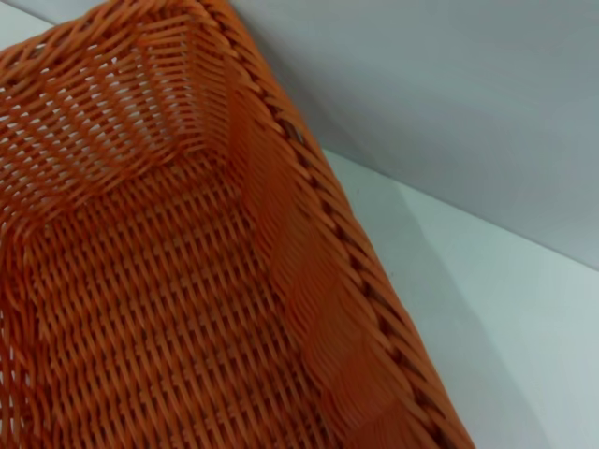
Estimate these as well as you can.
Is pixel <274, 113> or is pixel <459, 179> the farther one from the camera?
[A] pixel <274, 113>
[B] pixel <459, 179>
[B]
In this image, which is closer: pixel <511, 138> or pixel <298, 320>?
[A] pixel <298, 320>
[B] pixel <511, 138>
[B]
Range to pixel <240, 133>?
[A] 13.1 centimeters
[B] 58.6 centimeters
[C] 27.8 centimeters
[C]
I'd like to know which is nearer the camera: pixel <142, 132> or pixel <164, 427>.
[A] pixel <164, 427>
[B] pixel <142, 132>
[A]
How far does the orange basket near <160, 282> lie from the point of view of this shot?
[A] 13.7 centimeters
[B] 6.3 centimeters
[C] 29.6 centimeters
[D] 2.9 centimeters
[C]
